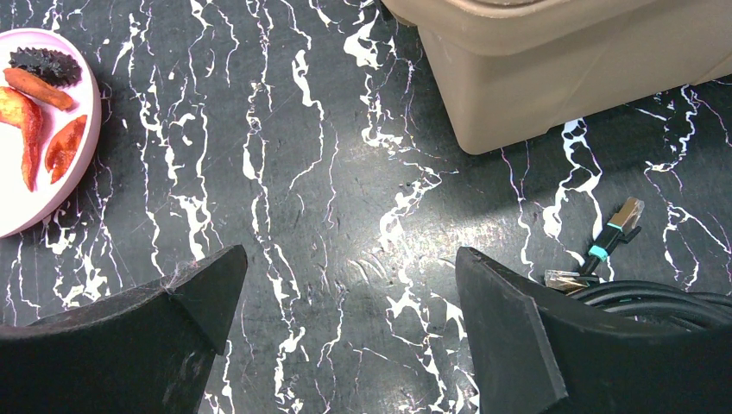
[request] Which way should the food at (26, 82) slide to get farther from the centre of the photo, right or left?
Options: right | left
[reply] left
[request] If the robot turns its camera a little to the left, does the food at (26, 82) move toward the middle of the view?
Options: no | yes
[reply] yes
